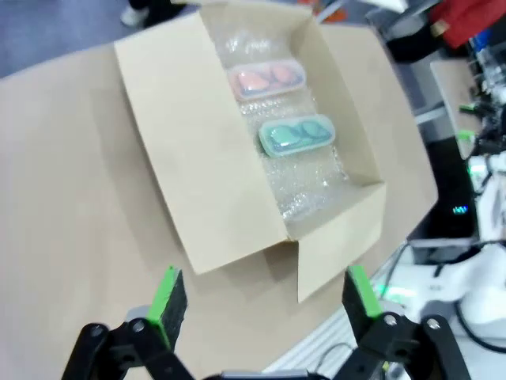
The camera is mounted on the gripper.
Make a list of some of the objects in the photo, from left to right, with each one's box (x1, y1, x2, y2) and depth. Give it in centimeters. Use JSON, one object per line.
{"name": "cardboard box", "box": [0, 26, 437, 379], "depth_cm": 33.6}
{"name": "cardboard box", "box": [115, 2, 386, 301], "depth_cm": 35.7}
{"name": "clear bubble wrap", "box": [207, 20, 349, 226], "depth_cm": 51.0}
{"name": "pink plastic case", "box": [228, 59, 306, 101], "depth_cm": 46.3}

